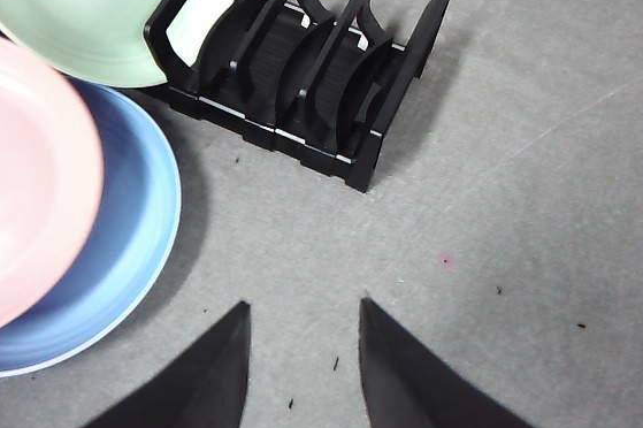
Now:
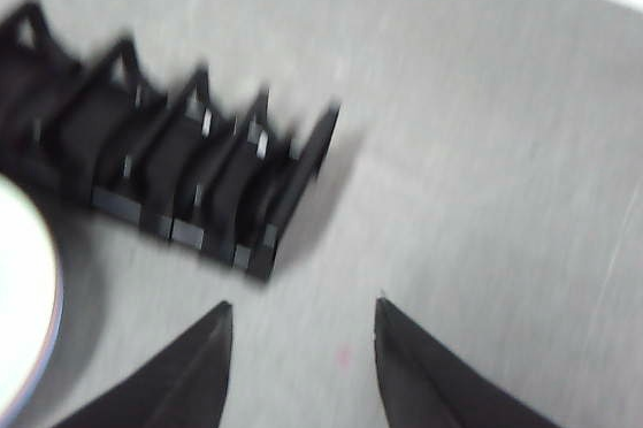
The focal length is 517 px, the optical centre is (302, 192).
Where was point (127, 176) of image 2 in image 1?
[231, 79]
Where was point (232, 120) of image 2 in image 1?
[335, 11]
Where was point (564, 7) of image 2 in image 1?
out of view
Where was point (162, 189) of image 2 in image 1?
[264, 89]
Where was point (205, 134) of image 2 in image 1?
[305, 26]
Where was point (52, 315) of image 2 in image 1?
[170, 209]
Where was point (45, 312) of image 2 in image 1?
[163, 206]
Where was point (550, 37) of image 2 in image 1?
out of view
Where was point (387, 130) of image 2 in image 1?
[499, 22]
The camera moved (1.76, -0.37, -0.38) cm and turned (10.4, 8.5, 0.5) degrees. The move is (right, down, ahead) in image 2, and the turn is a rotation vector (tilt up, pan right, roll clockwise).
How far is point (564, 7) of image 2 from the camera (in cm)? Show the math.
Same point in image 1: out of view, so can't triangulate
Depth ≈ 58.3 cm
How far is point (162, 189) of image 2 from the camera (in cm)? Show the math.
Same point in image 1: (264, 89)
Lens distortion: small
With the camera's turn undone = (264, 89) rotated by (-10.4, -8.5, -0.5) degrees = (186, 184)
Shift in x = 186 - 162 = 24 px
Pixels from centre = 186 - 302 = -116 px
Depth = (focal length · move right - pixels from centre · move ahead) / shift = (517 · 1.76 - (-116) · (-0.38)) / 24 = (909.92 - 44.08) / 24 = 865.84 / 24 = 36.1 cm
